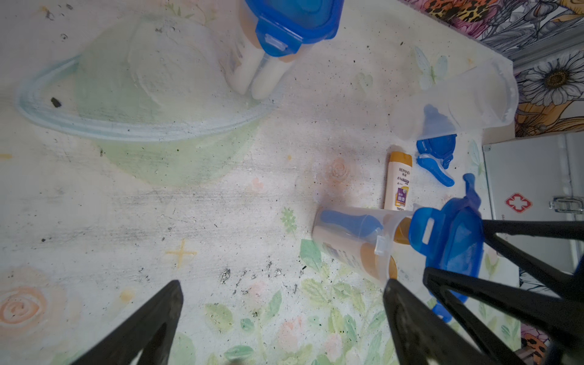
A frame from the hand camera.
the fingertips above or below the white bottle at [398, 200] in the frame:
below
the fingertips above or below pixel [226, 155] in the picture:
below
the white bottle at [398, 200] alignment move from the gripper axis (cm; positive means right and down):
+19, +10
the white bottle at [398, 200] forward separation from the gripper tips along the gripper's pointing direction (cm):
22
